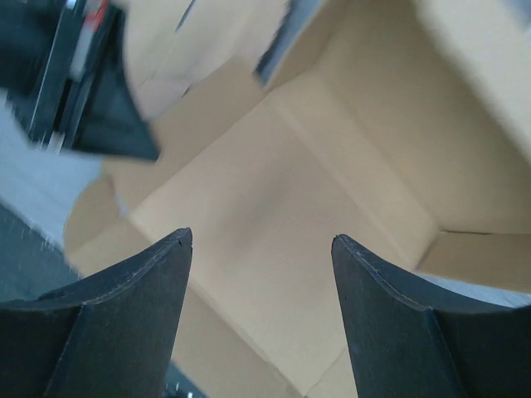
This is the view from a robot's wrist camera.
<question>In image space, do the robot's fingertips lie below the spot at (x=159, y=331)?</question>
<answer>No.</answer>
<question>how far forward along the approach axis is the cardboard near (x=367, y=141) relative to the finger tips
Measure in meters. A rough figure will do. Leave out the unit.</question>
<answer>0.21</answer>
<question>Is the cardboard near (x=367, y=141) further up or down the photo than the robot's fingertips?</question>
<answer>Up.</answer>
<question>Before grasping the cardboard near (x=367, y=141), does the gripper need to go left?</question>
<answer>No.</answer>
